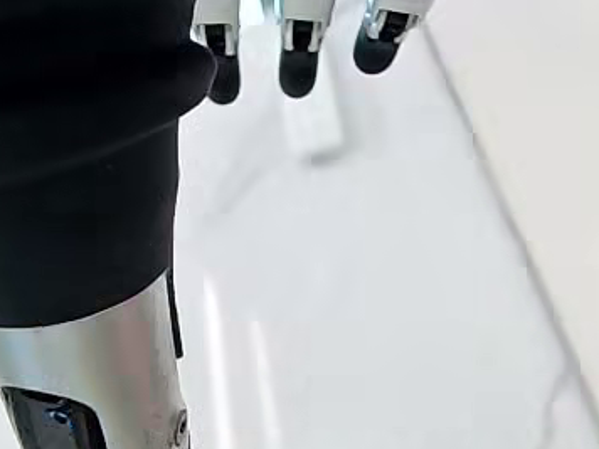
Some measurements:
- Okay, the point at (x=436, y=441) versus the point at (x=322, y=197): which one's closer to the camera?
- The point at (x=436, y=441), it seems.
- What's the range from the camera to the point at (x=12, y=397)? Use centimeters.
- Roughly 6.6 cm from the viewpoint.
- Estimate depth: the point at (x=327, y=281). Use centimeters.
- Depth: 56.1 cm.
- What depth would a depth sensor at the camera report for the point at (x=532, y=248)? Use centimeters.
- Approximately 50.9 cm.
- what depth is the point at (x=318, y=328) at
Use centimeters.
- The camera is 54.4 cm from the point at (x=318, y=328).
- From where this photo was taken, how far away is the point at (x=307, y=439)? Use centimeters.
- 50.4 cm, roughly.
